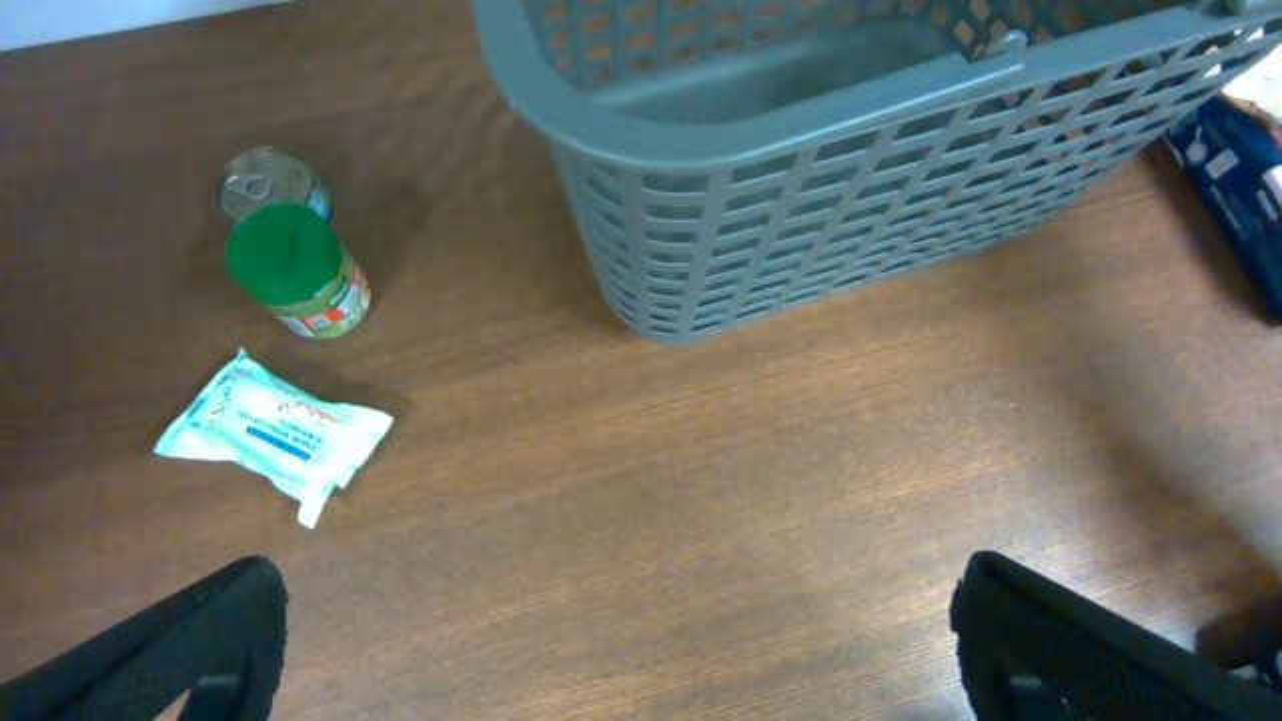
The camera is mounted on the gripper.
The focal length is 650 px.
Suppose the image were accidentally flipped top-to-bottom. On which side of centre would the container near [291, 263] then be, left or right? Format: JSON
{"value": "left"}
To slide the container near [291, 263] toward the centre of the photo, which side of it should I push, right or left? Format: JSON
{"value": "left"}
